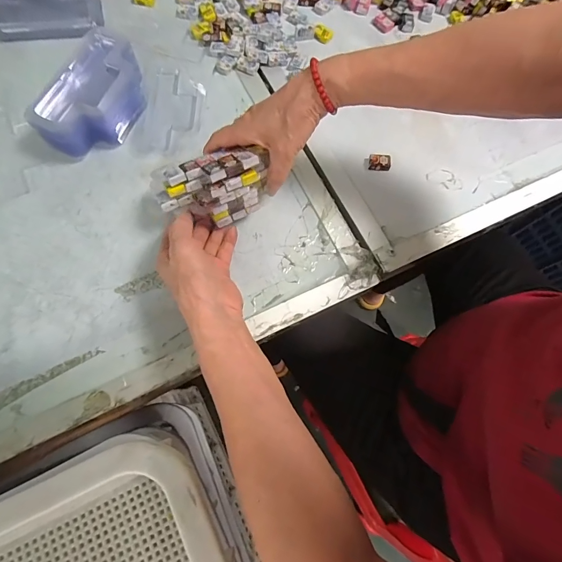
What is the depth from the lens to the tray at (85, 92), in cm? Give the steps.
Edge pixels: (129, 43), (50, 144)
True span parallel to the image plane ≈ 14.3 cm
Span in pixels = √((129 − 50)² + (144 − 43)²) = 128 px
Focal length ≈ 350 px
Depth = focal length × true span / span in pixels = 350 × 14.3 / 128 = 39.1 cm
